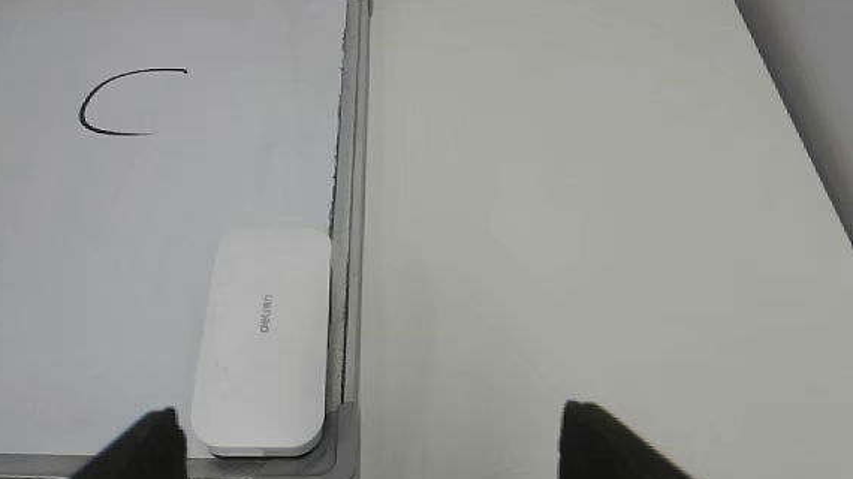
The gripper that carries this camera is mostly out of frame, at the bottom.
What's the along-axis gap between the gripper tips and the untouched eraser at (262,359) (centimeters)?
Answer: 20.3cm.
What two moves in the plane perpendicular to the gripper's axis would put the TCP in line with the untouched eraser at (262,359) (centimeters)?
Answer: Left: 4.7cm and down: 9.3cm.
